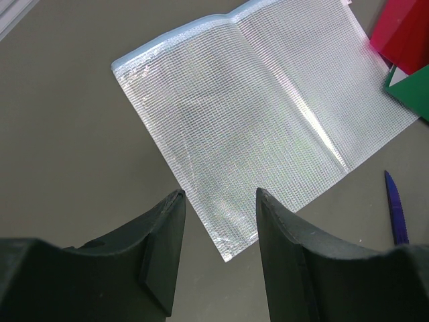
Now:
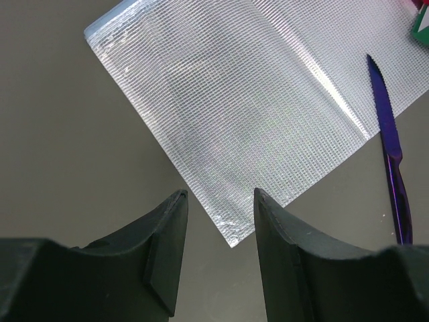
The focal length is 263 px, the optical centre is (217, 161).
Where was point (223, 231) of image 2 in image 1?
[219, 246]
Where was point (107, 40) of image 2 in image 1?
[131, 73]
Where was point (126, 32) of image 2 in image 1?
[147, 67]
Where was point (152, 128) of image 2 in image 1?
[163, 150]
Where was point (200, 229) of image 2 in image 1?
[198, 243]
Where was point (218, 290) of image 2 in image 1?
[211, 301]
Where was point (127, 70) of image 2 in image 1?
[145, 99]
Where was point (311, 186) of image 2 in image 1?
[298, 210]
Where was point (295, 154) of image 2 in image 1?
[285, 181]
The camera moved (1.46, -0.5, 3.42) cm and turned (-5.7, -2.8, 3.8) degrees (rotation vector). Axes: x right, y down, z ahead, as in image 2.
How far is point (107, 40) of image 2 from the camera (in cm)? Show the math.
Same point in image 1: (131, 73)
Lens distortion: small
With the camera's turn undone = (131, 73) rotated by (5.7, 2.8, -3.8) degrees = (135, 50)
Disparity in x = 135 - 107 = 28 px
Pixels from centre = 135 - 217 = -82 px
Depth = (focal length · move right - pixels from centre · move ahead) / disparity = (263 · 1.46 - (-82) · 3.42) / 28 = (383.98 - (-280.44)) / 28 = 664.42 / 28 = 23.7 cm
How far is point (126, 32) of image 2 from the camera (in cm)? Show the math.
Same point in image 1: (147, 67)
Lens distortion: small
With the camera's turn undone = (147, 67) rotated by (5.7, 2.8, -3.8) degrees = (151, 42)
Disparity in x = 151 - 126 = 25 px
Pixels from centre = 151 - 217 = -66 px
Depth = (focal length · move right - pixels from centre · move ahead) / disparity = (263 · 1.46 - (-66) · 3.42) / 25 = (383.98 - (-225.72)) / 25 = 609.7 / 25 = 24.4 cm
